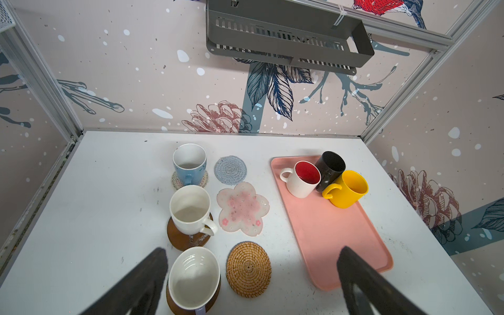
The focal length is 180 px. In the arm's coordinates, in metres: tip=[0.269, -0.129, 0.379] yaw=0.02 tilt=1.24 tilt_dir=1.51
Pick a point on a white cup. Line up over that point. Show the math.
White cup: at (191, 210)
Spot straight below the gripper: (210, 314)
Gap right in the picture ≈ -0.073 m
Gap up in the picture ≈ 0.179 m
Picture right, in the arm's axes = (cos(yaw), sin(yaw)) = (cos(0.02), sin(0.02)) = (1.000, 0.020)
Picture up, in the arm's axes = (-sin(yaw), cos(yaw)) = (-0.020, 1.000)
Move = gap right × picture right + gap up × picture up = -0.073 × (1.000, 0.020) + 0.179 × (-0.020, 1.000) = (-0.077, 0.178) m
New position = tip + move = (0.269, -0.129) + (-0.077, 0.178) = (0.192, 0.049) m
Distance to move = √((-0.077)² + 0.178²) = 0.194 m
Lined up before the move (within 0.02 m)? 0.194 ≥ 0.02, so no
